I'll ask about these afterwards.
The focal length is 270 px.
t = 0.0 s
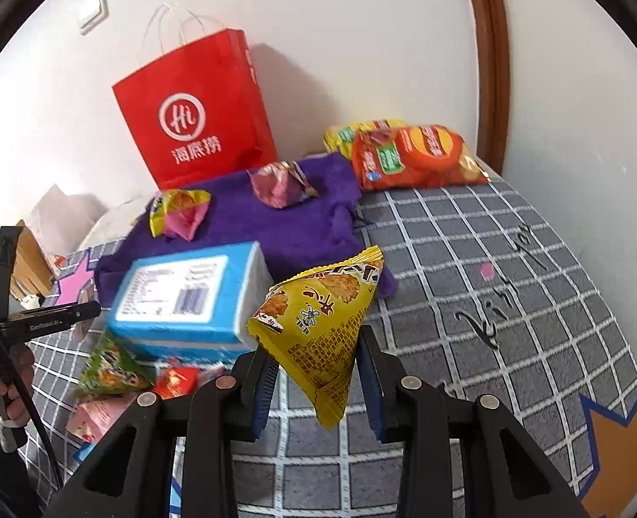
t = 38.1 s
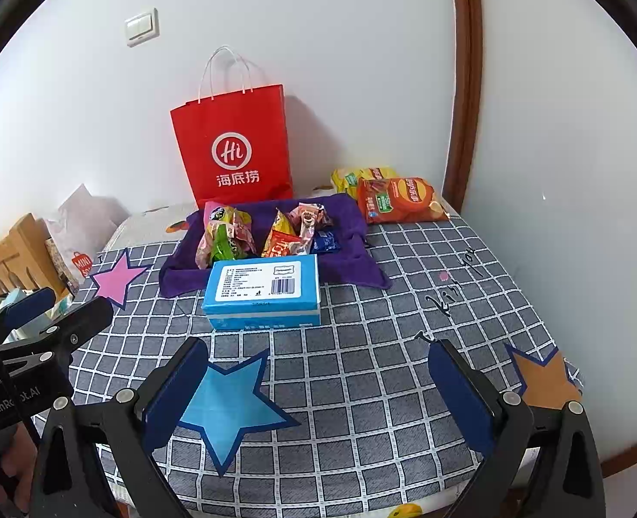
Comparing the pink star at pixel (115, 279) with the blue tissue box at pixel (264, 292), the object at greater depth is the pink star.
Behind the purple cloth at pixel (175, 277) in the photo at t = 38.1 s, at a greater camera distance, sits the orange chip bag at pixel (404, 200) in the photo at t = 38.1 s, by 12.1 centimeters.
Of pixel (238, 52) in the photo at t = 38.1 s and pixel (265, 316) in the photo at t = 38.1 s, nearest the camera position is pixel (265, 316) in the photo at t = 38.1 s.
